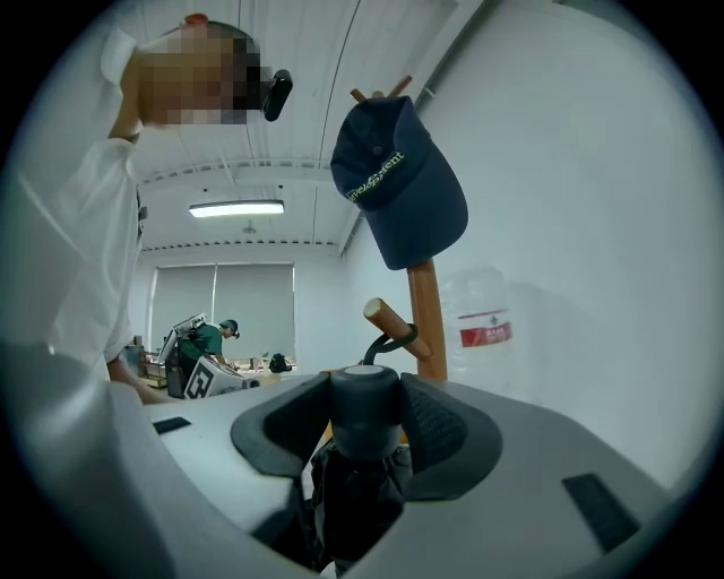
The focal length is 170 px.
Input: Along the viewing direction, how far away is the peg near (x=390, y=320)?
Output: Approx. 0.1 m.
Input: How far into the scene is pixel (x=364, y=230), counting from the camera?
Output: Approx. 2.5 m.
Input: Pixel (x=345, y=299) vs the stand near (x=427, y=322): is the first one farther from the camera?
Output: Yep.
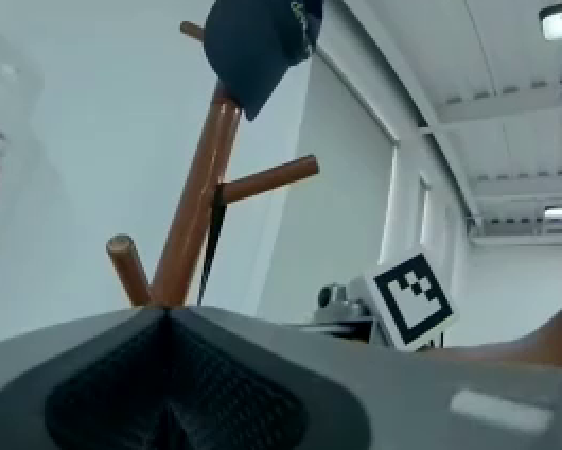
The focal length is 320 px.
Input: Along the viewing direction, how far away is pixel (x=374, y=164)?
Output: Approx. 2.5 m.
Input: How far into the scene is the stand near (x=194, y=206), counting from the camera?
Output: Approx. 0.3 m.
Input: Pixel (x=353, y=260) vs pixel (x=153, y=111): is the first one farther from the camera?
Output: Yep.
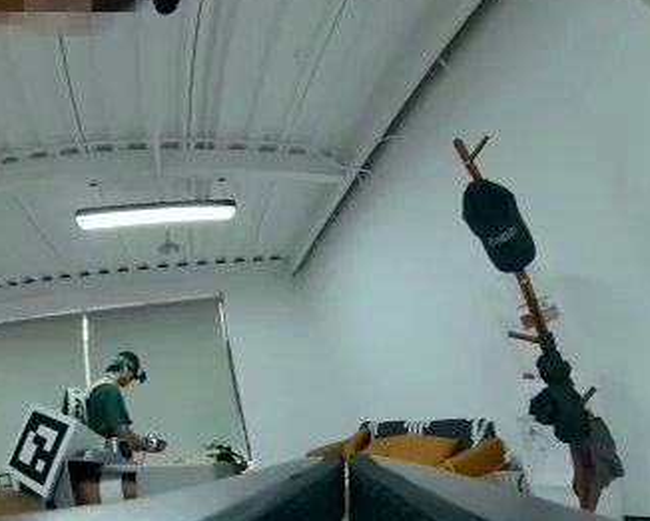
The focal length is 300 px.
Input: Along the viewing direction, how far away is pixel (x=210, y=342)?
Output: Approx. 3.7 m.
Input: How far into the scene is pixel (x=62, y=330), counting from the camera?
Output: Approx. 3.1 m.
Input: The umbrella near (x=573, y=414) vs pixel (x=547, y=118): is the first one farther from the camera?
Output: Nope.
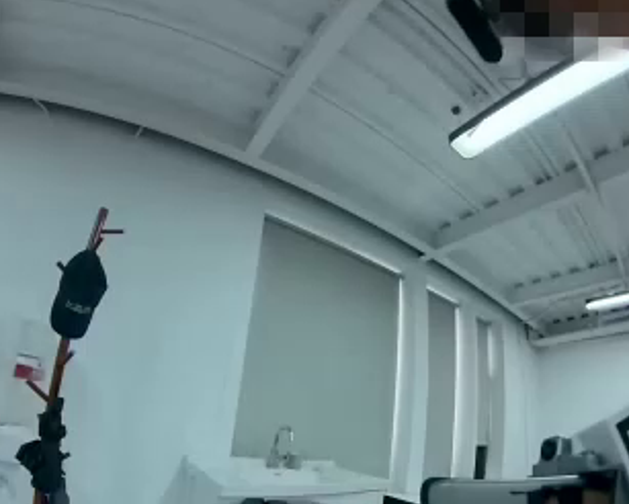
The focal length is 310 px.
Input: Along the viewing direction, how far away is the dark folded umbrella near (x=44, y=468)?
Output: Approx. 0.5 m.
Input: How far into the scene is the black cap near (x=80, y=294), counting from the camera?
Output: Approx. 0.8 m.
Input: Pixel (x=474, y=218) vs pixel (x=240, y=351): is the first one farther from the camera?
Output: Yep.
